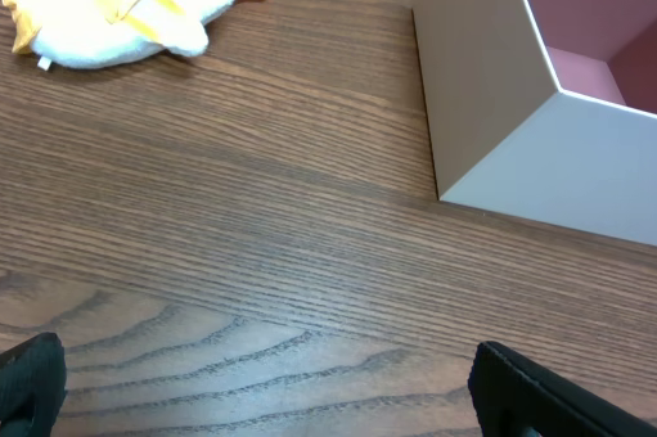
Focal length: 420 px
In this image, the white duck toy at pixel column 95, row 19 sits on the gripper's left.
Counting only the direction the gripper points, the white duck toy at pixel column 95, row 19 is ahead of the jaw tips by 6.4 in.
